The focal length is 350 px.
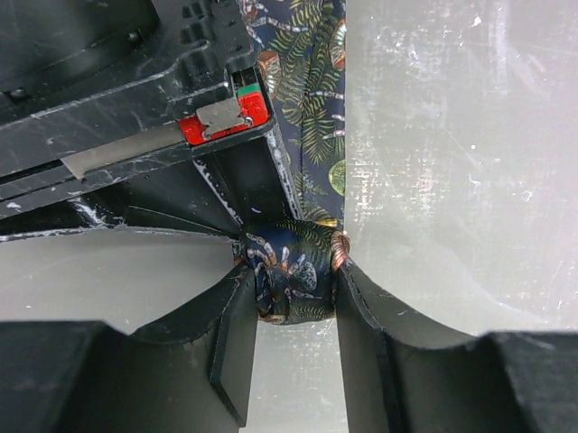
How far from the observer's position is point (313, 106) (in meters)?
0.153

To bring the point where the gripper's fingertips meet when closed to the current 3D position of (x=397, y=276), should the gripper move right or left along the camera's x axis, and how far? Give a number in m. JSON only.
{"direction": "right", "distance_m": 0.051}

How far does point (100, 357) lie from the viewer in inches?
1.41

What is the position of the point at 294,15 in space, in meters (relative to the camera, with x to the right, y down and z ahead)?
(0.000, -0.081, 0.141)

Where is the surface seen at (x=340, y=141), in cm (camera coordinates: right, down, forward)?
(2.1, -3.3, 15.5)

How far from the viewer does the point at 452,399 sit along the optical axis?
1.54 inches

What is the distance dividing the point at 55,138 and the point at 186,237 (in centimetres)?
10.0

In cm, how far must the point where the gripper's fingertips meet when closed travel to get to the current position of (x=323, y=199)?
3.3

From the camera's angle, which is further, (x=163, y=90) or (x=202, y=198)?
(x=202, y=198)

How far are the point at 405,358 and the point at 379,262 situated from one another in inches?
5.23

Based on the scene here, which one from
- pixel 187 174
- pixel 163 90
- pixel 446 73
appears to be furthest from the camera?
pixel 446 73

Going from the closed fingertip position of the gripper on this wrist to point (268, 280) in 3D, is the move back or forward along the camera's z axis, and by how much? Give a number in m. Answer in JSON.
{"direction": "back", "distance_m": 0.018}

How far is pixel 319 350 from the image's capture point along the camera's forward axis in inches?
7.26

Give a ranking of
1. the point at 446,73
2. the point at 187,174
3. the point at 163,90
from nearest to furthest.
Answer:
the point at 163,90
the point at 187,174
the point at 446,73

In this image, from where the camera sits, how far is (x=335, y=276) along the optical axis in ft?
0.425

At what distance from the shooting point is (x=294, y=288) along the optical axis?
0.131 m

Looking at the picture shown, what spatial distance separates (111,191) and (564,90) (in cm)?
19.6

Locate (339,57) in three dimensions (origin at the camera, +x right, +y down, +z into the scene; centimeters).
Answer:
(1.9, -6.8, 14.8)

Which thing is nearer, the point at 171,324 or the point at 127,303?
the point at 171,324

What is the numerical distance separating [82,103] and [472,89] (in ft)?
0.517

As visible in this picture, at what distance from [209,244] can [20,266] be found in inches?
3.65

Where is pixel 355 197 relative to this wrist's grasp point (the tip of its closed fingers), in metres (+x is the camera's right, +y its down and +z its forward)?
(0.028, -0.029, 0.019)

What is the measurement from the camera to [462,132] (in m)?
0.164

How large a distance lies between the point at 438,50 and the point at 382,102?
0.033m

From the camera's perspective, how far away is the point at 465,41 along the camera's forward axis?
6.13 inches

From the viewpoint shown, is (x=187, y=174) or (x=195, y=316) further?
(x=187, y=174)

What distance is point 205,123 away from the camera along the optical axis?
0.254 feet
